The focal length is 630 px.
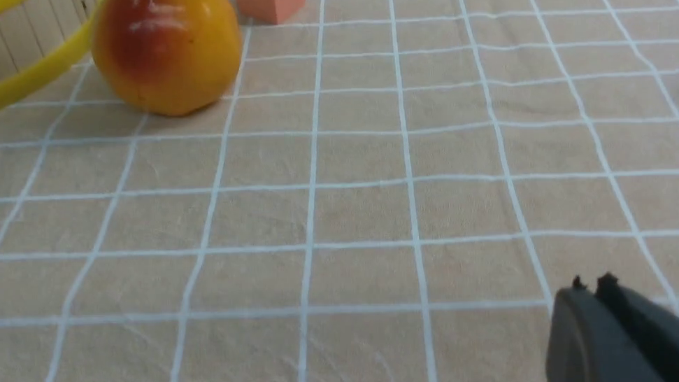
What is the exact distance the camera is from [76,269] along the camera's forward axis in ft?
0.92

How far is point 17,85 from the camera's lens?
374mm

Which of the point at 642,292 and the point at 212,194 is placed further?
the point at 212,194

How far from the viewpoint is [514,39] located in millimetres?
396

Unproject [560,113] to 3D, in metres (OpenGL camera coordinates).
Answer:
(0.118, 0.041, -0.340)

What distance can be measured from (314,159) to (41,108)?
17.0cm

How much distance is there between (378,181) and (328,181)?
0.98 inches

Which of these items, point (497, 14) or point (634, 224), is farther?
point (497, 14)

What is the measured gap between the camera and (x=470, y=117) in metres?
0.34

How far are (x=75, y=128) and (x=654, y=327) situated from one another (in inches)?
12.96

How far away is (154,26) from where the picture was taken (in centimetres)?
30.5

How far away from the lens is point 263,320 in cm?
25.5

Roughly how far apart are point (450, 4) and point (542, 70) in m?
0.10

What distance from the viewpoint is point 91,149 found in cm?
34.0

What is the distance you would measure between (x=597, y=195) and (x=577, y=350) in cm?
22.0

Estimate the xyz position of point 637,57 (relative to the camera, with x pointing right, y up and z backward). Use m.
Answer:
(0.175, 0.078, -0.373)

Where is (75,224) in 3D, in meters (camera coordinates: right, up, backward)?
(-0.124, -0.016, -0.300)

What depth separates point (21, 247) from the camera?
0.957 ft

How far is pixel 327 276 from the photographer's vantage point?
268 mm

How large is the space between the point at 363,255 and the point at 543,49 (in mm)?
196

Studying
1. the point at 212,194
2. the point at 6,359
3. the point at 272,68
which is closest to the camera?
the point at 6,359

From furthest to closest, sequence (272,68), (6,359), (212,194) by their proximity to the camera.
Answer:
(272,68) → (212,194) → (6,359)
